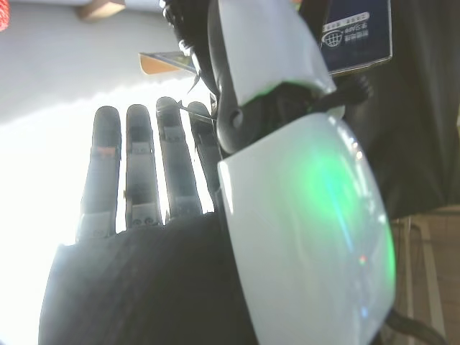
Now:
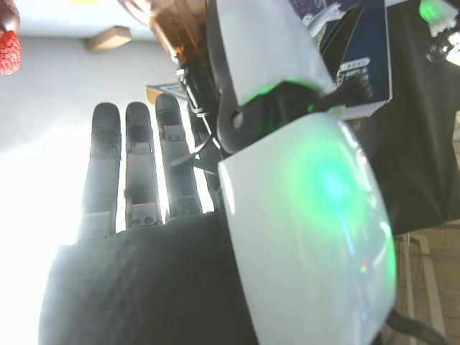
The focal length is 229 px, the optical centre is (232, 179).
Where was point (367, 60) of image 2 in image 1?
[367, 14]
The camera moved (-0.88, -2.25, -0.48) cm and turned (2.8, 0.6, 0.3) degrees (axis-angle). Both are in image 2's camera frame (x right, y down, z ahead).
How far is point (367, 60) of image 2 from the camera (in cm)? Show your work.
Same point in image 1: (367, 14)
Lens distortion: too large to triangulate
Depth ≈ 19.7 cm
